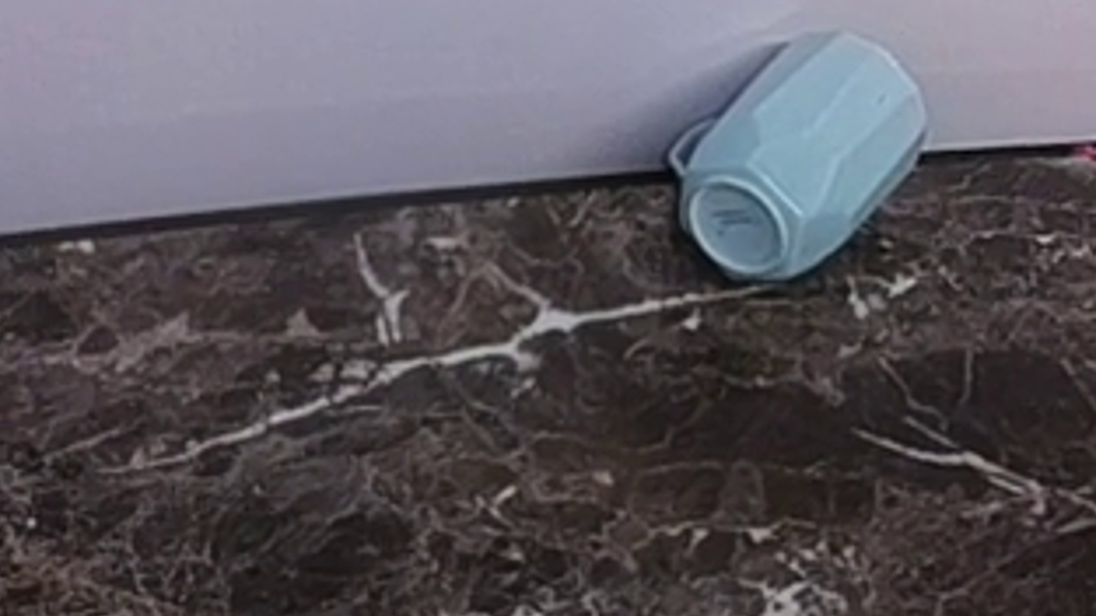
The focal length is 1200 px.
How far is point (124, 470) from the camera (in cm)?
40.9
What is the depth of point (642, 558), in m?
0.413
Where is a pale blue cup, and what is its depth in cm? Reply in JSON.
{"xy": [786, 173], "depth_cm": 48.5}
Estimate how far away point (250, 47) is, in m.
0.498
